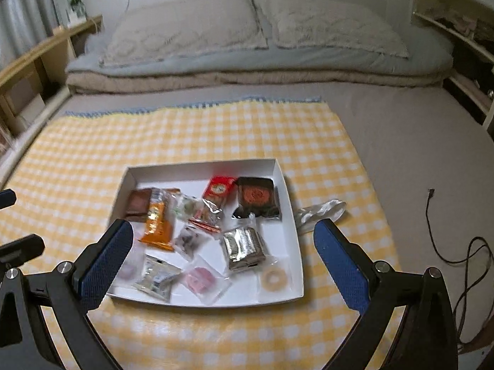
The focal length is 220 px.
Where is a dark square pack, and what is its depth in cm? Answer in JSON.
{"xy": [257, 196], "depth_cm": 38.9}
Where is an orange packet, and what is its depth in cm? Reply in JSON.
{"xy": [155, 222], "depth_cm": 36.7}
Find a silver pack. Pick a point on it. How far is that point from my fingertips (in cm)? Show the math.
Where the fingertips would meet: at (223, 218), depth ≈ 12.9 cm
Silver pack: at (244, 245), depth ≈ 31.6 cm
Forward = object depth − fingertip depth = 31.6 − 12.9 = 18.7 cm
Right of the fingertips ≈ 3.4 cm
Down from the fingertips ≈ 9.8 cm
Straight-line distance = √(forward² + right² + down²) = √(18.7² + 3.4² + 9.8²) = 21.4 cm
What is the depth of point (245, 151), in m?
0.511
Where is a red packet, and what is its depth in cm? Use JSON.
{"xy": [220, 191], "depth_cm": 40.8}
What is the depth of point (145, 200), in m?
0.422
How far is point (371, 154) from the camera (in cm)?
46.9
